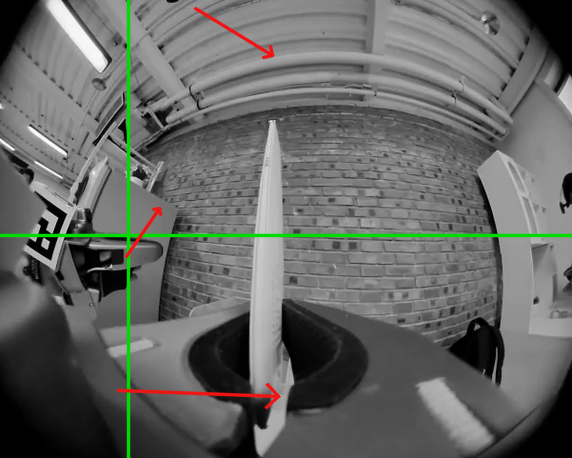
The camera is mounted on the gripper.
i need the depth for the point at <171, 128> 52.1 inches
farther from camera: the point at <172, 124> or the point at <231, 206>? the point at <172, 124>
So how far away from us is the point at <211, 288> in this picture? 27.9 inches
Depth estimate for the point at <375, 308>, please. 22.0 inches
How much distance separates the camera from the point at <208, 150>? 41.2 inches
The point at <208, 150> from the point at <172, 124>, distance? 28.1 inches
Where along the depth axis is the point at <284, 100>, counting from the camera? 41.0 inches
